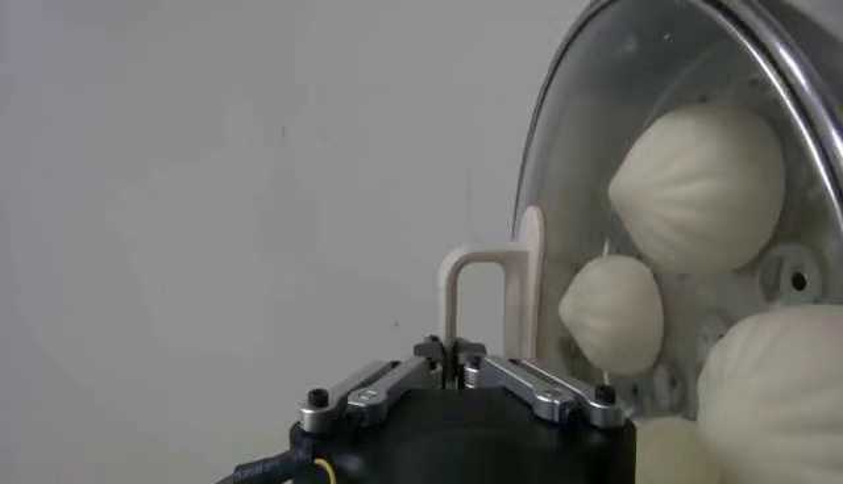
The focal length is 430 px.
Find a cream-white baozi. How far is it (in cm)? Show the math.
Location: (610, 307)
Edge pixels: (611, 255), (611, 371)
Apparent size = 371 - 255 = 116 px
Physical size ≈ 7.2 cm
Distance = focal length · physical size / apparent size = 430 · 7.2 / 116 = 26.7 cm
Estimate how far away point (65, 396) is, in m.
0.524
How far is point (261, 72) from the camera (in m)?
0.497
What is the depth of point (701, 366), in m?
0.220
